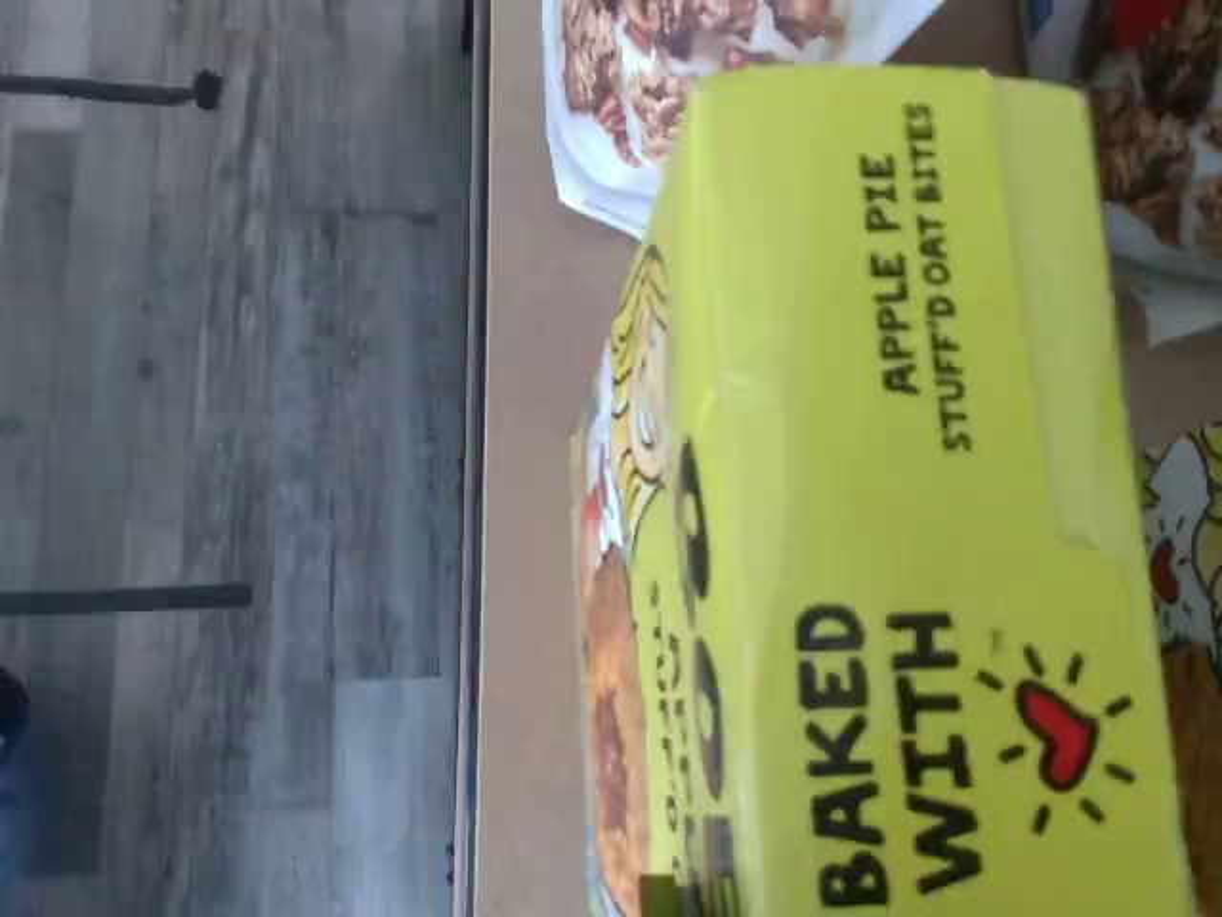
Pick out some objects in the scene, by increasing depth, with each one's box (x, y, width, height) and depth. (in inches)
1. white snack bag: [542, 0, 399, 239], 9.6 in
2. white snack bag: [1023, 0, 199, 338], 10.5 in

